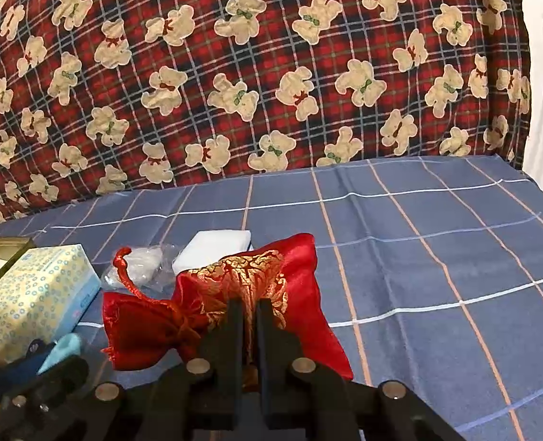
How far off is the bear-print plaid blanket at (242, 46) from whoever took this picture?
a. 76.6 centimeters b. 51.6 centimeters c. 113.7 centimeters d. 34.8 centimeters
d

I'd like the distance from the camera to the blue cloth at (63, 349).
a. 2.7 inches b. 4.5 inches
b

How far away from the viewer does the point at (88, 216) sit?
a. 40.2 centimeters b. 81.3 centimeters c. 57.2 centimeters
a

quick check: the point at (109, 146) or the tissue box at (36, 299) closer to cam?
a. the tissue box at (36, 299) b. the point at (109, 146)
a

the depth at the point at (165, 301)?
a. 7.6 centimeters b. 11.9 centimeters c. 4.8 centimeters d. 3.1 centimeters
b

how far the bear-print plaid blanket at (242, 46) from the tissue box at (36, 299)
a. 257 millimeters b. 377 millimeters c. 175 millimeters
b

